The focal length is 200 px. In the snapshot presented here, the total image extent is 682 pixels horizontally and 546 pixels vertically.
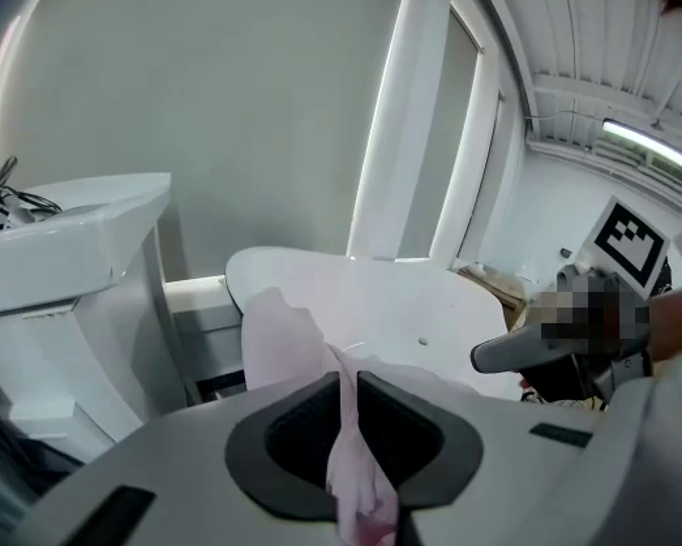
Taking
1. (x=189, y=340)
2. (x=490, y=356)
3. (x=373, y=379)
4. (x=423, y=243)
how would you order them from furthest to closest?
1. (x=423, y=243)
2. (x=189, y=340)
3. (x=490, y=356)
4. (x=373, y=379)

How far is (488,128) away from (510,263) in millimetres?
2436

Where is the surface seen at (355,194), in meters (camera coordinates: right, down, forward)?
(0.069, -0.393, 0.949)

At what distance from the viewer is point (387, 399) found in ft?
0.251

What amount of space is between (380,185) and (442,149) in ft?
2.564

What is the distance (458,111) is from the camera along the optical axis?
3.626ft

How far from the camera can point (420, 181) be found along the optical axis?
1171mm

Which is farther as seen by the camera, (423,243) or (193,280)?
(423,243)

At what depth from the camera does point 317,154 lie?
29.34 inches

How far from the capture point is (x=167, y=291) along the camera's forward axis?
543mm

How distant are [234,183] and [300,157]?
274 mm

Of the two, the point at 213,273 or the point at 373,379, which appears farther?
the point at 213,273

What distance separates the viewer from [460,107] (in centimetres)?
110.4

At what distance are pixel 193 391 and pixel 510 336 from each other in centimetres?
92.2

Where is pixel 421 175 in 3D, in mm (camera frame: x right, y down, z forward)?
(520, -643, 1152)

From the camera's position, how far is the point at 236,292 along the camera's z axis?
237 millimetres

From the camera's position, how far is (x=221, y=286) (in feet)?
2.169

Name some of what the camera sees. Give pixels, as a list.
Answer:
- pink cloth [360,490]
